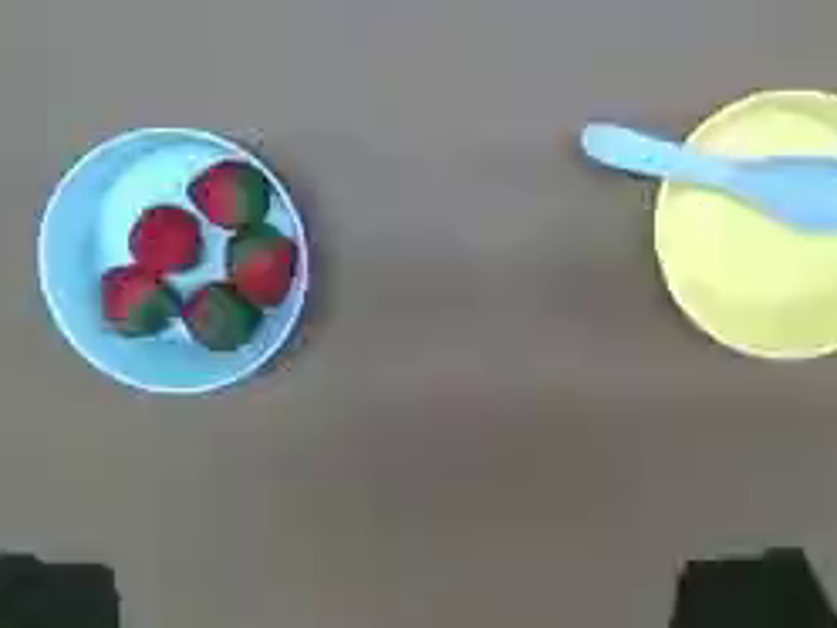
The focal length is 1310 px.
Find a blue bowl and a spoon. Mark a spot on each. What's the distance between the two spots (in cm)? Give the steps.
Blue bowl: pixel (136, 170), depth: about 60.2 cm
Spoon: pixel (804, 190), depth: about 59.1 cm
Offset across the image: about 30.5 cm
Depth offset = 60.2 - 59.1 = 1.1 cm
Total distance = sqrt(offset across the image^2 + depth offset^2) = sqrt(30.5^2 + 1.1^2) = 30.5 cm
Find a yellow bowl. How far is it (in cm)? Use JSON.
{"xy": [774, 292], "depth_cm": 61.5}
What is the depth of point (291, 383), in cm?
62.7
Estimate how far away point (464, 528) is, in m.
0.636
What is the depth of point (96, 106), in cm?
61.2
